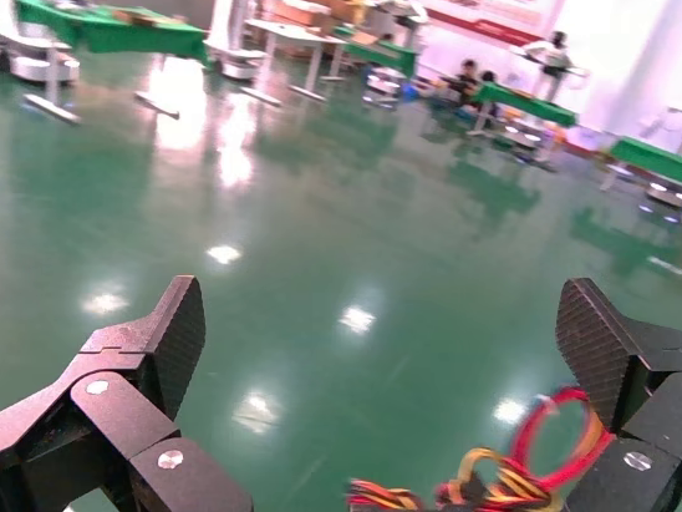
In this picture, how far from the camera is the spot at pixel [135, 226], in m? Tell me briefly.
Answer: The spot at pixel [135, 226] appears at a camera distance of 2.423m.
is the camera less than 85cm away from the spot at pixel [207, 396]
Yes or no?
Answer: No.
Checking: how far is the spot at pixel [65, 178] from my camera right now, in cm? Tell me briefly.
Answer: The spot at pixel [65, 178] appears at a camera distance of 263.0cm.
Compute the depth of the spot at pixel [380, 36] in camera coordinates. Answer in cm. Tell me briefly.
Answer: From the lens, the spot at pixel [380, 36] is about 662.0cm away.
